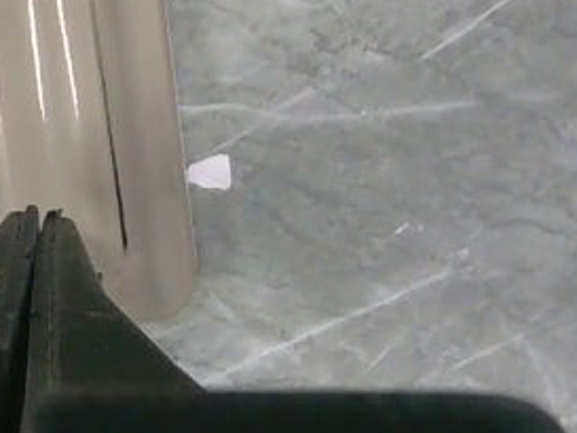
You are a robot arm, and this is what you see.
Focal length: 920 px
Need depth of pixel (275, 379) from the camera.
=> 22.9 cm
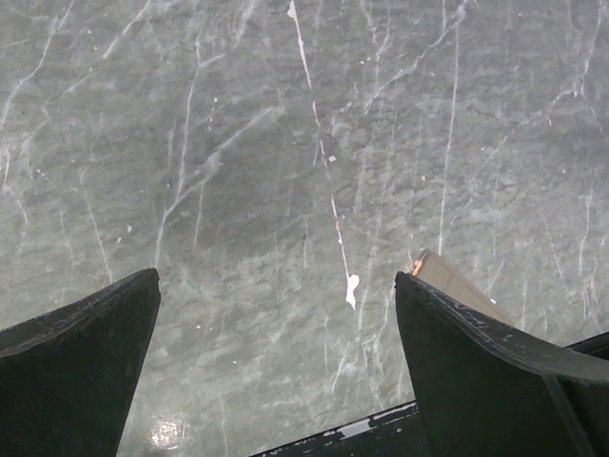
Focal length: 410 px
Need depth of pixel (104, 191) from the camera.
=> 33.9 cm
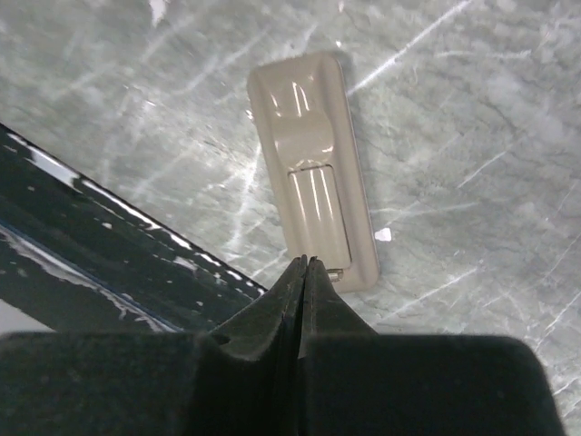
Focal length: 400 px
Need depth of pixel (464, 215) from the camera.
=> 21.7 cm
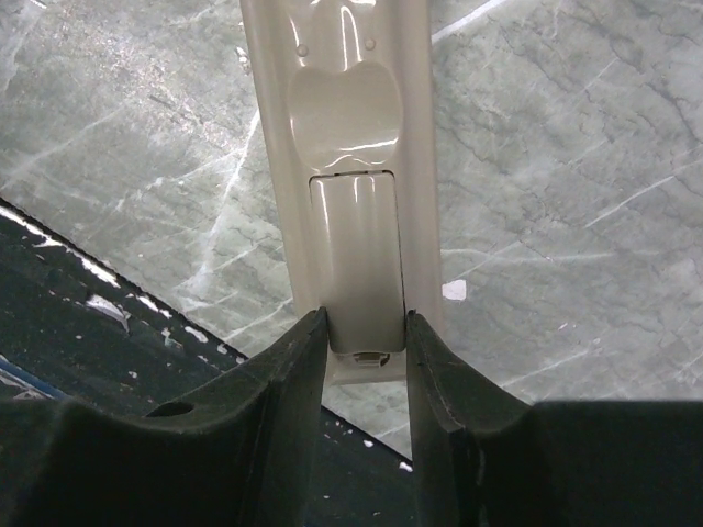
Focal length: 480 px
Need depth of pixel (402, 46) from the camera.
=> 12.1 cm
